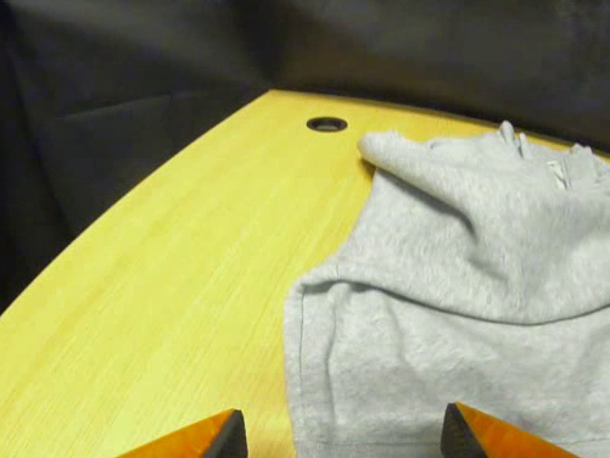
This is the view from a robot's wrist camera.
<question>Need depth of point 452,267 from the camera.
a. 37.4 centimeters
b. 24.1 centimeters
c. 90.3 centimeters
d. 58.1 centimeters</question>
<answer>b. 24.1 centimeters</answer>
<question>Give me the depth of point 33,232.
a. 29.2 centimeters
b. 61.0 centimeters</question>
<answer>b. 61.0 centimeters</answer>
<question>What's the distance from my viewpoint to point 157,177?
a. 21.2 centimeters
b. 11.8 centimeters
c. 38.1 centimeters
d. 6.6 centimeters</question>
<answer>c. 38.1 centimeters</answer>
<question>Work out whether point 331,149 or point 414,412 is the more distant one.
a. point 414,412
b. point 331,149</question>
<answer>b. point 331,149</answer>
